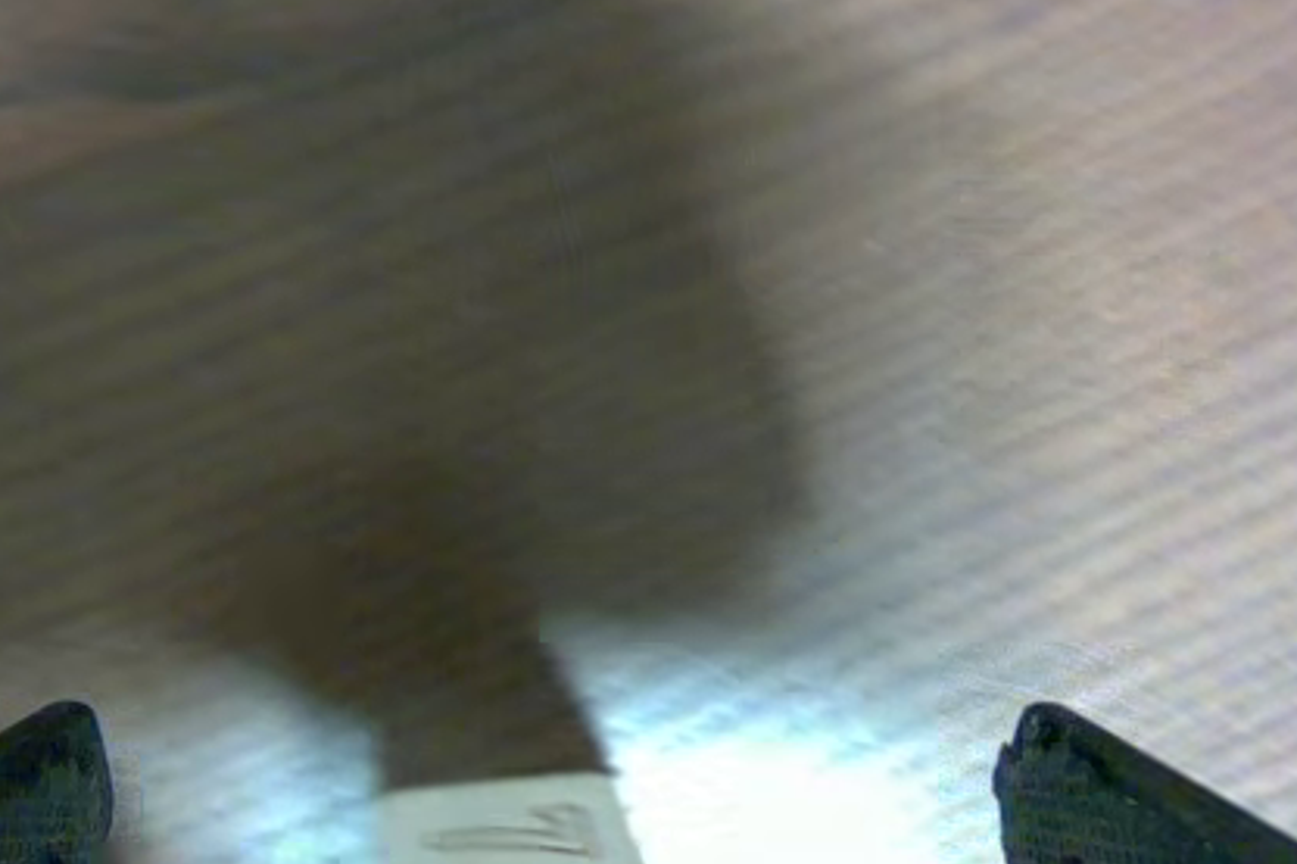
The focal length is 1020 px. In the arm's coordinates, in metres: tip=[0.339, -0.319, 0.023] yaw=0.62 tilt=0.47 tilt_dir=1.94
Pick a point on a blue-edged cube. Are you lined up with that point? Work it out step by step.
Blue-edged cube: pixel (512, 859)
Going straight down, the gripper lands at: (508, 682)
Offset right in the image ~ -0.001 m
Offset up in the image ~ -0.015 m
Image right, in the arm's axes = (cos(yaw), sin(yaw)) = (cos(0.62), sin(0.62)) = (0.814, 0.581)
Image up, in the arm's axes = (-sin(yaw), cos(yaw)) = (-0.581, 0.814)
Move = offset right * image right + offset up * image up = -0.001 * (0.814, 0.581) + (-0.015) * (-0.581, 0.814) = (0.008, -0.013) m
Goal = tip + move = (0.339, -0.319) + (0.008, -0.013) = (0.347, -0.332) m
Distance to move = sqrt(0.008**2 + (-0.013)**2) = 0.015 m
Lined up (within 0.02 m)? 0.015 < 0.02, so yes
